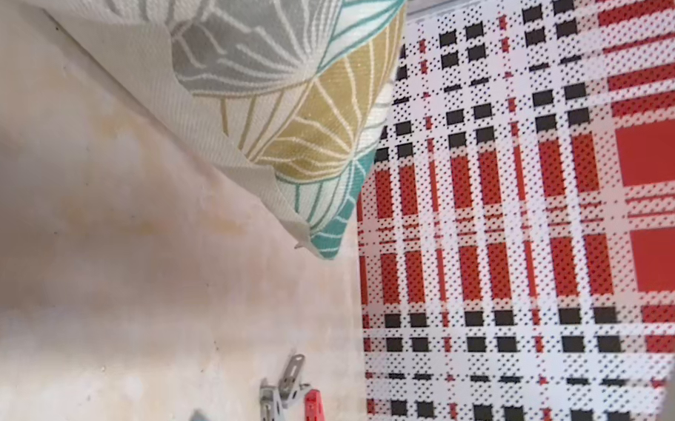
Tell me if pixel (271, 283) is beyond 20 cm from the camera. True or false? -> true
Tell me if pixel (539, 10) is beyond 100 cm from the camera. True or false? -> false
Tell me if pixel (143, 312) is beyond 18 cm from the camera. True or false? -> true
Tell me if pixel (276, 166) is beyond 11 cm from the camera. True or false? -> true
